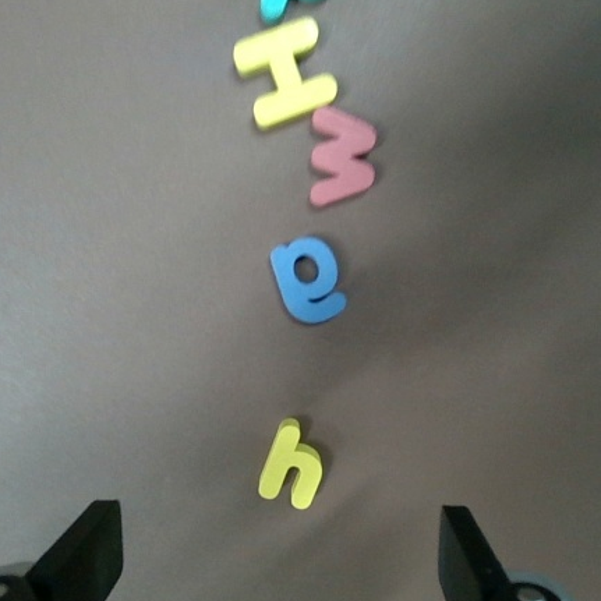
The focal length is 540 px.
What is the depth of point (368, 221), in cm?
21.4
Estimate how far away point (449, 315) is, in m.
0.22
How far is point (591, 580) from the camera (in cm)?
24.8
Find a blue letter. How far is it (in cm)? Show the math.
Position in the image: (315, 300)
Edges: (296, 241), (323, 321)
Size in the image = sqrt((323 - 296)^2 + (321 - 241)^2) = 84 px
Actual size: about 3.3 cm
Distance = focal length * actual size / size in the image = 540 * 3.3 / 84 = 21.2 cm
